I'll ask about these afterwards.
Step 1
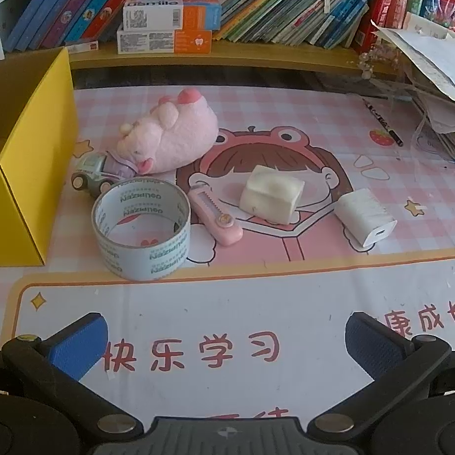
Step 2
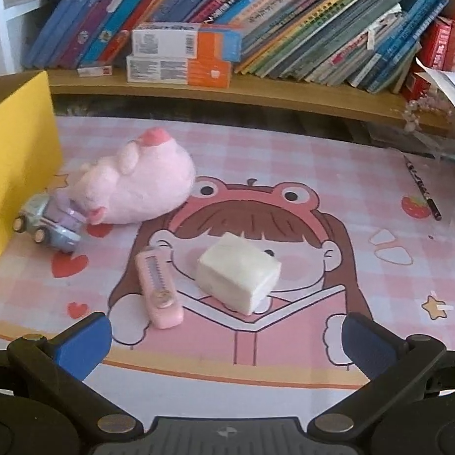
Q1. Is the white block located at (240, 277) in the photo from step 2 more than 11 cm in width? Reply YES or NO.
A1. NO

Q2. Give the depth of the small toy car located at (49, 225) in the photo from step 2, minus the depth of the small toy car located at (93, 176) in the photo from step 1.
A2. -5.3 cm

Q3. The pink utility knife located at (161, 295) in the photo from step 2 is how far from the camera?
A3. 26.3 cm

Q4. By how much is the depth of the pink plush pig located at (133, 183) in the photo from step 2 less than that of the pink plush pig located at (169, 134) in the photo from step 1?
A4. 5.7 cm

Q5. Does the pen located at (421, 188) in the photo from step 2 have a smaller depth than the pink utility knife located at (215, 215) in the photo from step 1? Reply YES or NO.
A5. NO

